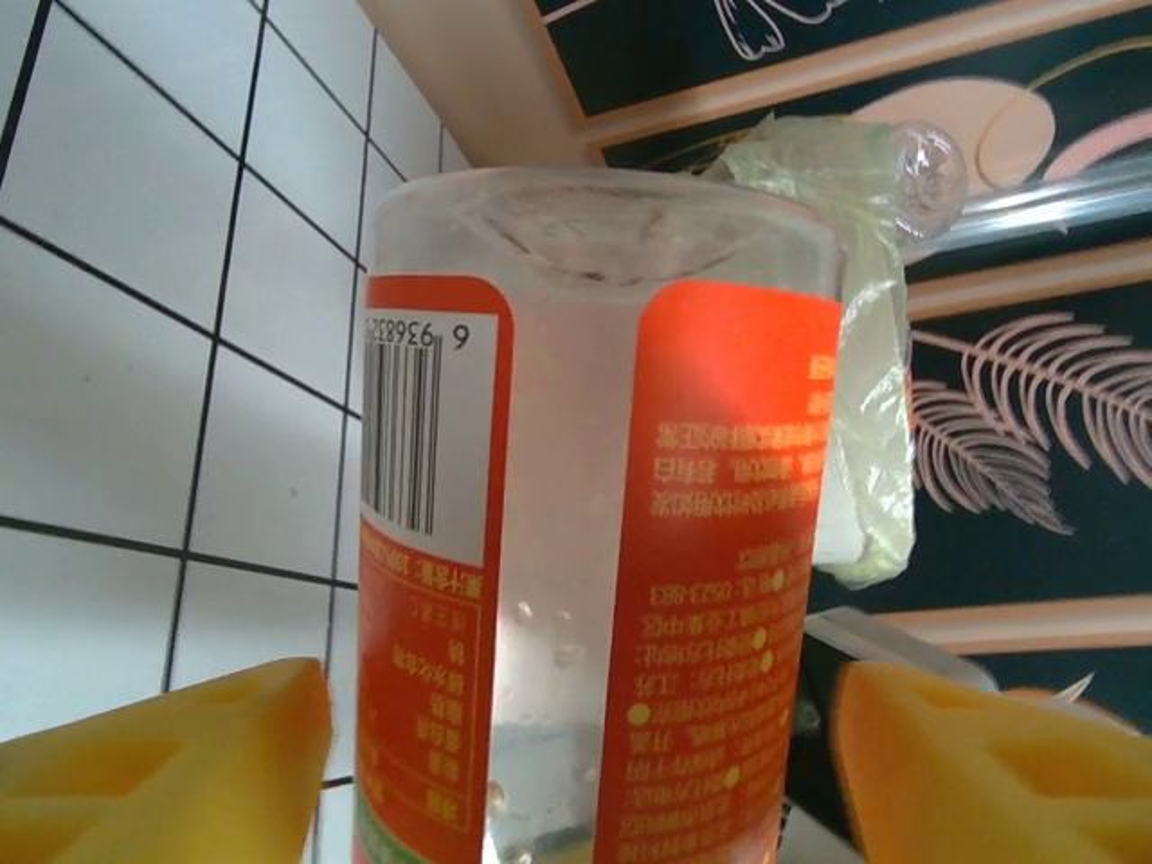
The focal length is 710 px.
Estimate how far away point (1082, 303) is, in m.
0.729
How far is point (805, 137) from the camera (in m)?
0.357
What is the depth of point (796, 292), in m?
0.075
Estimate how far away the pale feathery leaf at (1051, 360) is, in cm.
75.2
